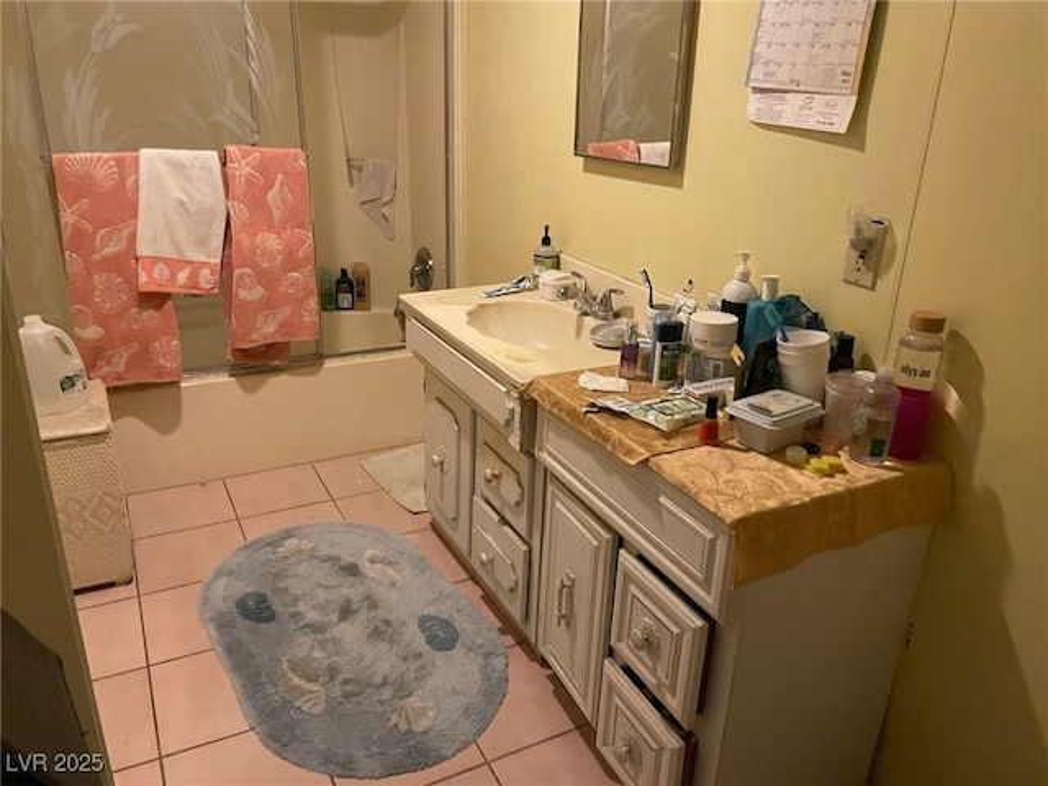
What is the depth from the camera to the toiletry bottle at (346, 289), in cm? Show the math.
Edge pixels: (343, 267), (345, 310)
Real size across the line of sight ≈ 17.8 cm
Size in pixels = √((345 − 343)² + (310 − 267)²) = 43 px
Focal length ≈ 790 px
Depth = focal length × real size ÷ size in pixels = 790 × 17.8 ÷ 43 = 327.0 cm
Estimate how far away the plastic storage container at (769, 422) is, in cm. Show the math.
Edge pixels: (734, 433), (823, 407)
Real size across the line of sight ≈ 15.5 cm
Size in pixels = √((823 − 734)² + (433 − 407)²) = 93 px
Depth = focal length × real size ÷ size in pixels = 790 × 15.5 ÷ 93 = 131.7 cm
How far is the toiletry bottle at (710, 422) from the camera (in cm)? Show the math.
Edge pixels: (709, 394), (709, 445)
Real size across the line of sight ≈ 8.8 cm
Size in pixels = 445 − 394 = 51 px
Depth = focal length × real size ÷ size in pixels = 790 × 8.8 ÷ 51 = 136.3 cm
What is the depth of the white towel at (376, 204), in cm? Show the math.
Edge pixels: (386, 160), (386, 239)
Real size across the line of sight ≈ 32.8 cm
Size in pixels = 239 − 160 = 79 px
Depth = focal length × real size ÷ size in pixels = 790 × 32.8 ÷ 79 = 328.0 cm
